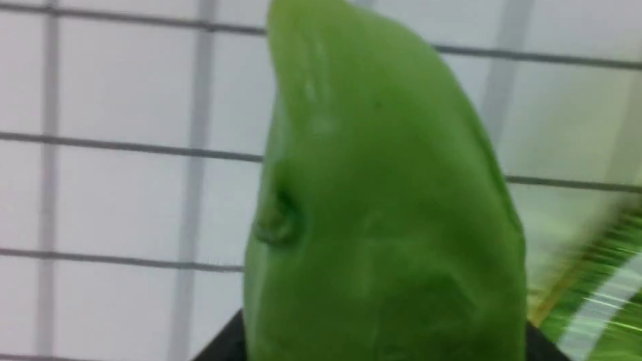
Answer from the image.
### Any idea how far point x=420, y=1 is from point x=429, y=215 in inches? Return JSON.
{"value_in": 5.0}

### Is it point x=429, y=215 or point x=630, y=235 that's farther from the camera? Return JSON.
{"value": "point x=630, y=235"}

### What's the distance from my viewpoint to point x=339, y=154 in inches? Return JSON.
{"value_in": 3.2}

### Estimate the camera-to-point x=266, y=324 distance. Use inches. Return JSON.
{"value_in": 3.2}

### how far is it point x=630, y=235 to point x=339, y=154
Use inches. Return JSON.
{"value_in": 6.3}

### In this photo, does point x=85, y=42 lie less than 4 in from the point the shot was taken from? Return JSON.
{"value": false}

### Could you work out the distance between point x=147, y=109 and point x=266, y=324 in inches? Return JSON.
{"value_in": 5.4}

